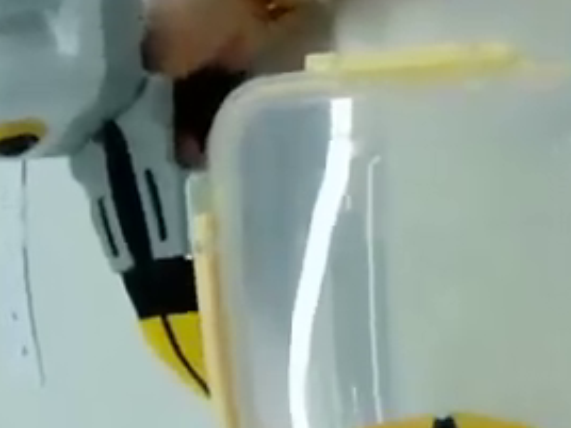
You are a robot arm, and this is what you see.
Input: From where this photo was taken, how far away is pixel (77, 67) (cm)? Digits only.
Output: 13.1
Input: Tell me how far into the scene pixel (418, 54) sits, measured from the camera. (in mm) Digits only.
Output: 190
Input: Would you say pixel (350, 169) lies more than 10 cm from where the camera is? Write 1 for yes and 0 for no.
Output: 1
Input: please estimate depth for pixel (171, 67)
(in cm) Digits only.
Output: 17.9
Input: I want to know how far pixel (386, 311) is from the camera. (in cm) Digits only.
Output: 20.1
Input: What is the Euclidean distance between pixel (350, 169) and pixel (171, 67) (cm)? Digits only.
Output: 9.3
